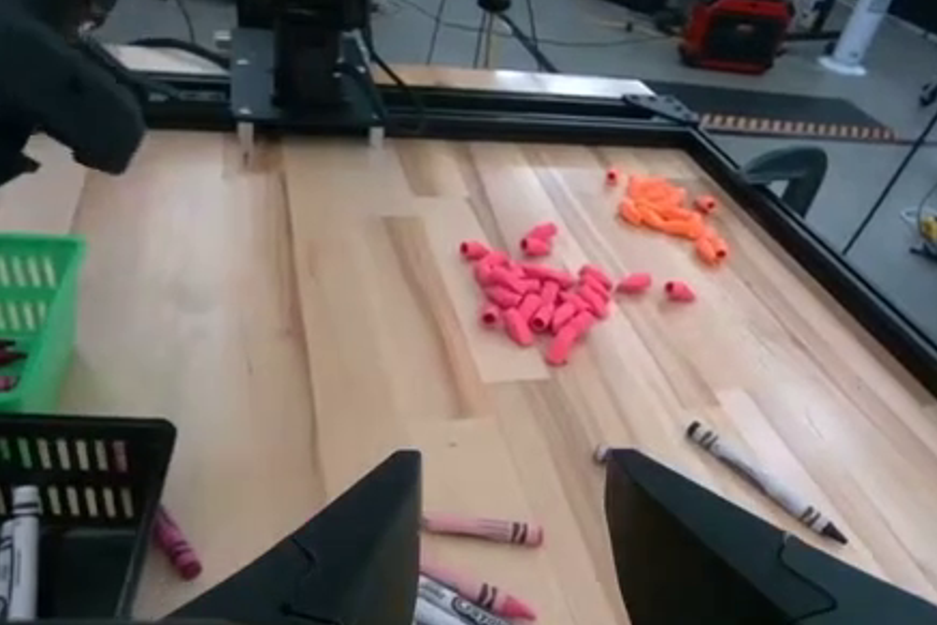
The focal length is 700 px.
### relative position of the pink crayon @ (175, 546) wrt fingertips in gripper coords
[A] 12 cm to the right, then 11 cm up, then 14 cm forward
[B] 12 cm to the left, then 11 cm down, then 14 cm forward
[C] 12 cm to the right, then 11 cm down, then 14 cm forward
[D] 12 cm to the left, then 11 cm up, then 14 cm forward
[B]

### my fingertips and the pink-red crayon @ (499, 531), less than 10 cm apart?
[A] No
[B] Yes
[A]

